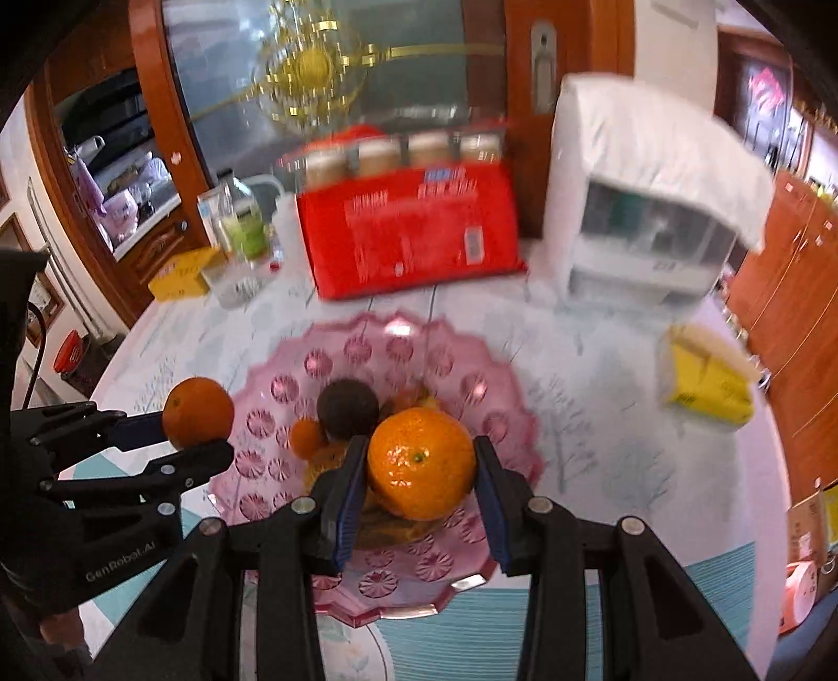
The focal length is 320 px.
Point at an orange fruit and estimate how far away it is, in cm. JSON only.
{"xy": [420, 454], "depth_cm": 9.9}
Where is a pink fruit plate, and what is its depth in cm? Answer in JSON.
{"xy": [411, 580], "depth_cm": 18.3}
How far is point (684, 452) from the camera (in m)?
0.251
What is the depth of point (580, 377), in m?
0.327
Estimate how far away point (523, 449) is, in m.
0.225
